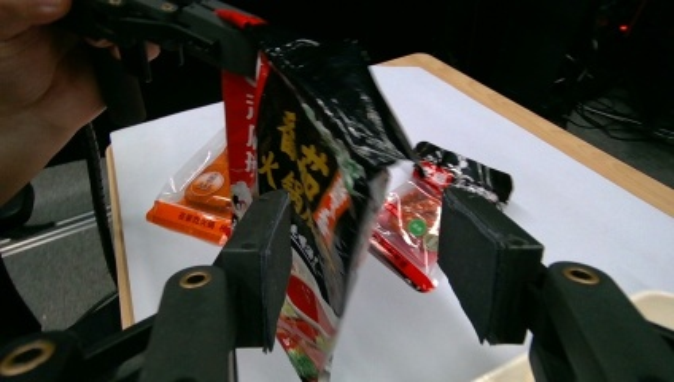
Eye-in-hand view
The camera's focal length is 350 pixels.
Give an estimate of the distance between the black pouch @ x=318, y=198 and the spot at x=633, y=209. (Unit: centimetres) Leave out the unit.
39.9
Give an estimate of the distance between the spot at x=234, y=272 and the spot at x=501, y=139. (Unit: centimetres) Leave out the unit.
46.4
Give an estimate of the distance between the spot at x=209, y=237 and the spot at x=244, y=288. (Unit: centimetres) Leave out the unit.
30.3
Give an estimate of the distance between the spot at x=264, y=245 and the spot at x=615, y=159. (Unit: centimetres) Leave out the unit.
53.0
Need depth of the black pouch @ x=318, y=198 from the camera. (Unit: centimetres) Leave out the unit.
13.4
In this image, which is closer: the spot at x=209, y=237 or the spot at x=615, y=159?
spot at x=209, y=237
